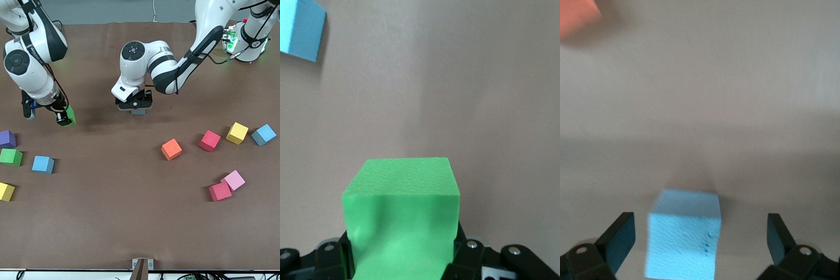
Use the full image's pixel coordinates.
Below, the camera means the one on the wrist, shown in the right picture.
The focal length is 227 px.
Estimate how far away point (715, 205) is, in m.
0.217
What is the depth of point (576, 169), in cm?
23.7
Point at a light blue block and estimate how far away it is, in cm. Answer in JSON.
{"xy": [683, 231], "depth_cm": 18.3}
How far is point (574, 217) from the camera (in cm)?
24.4
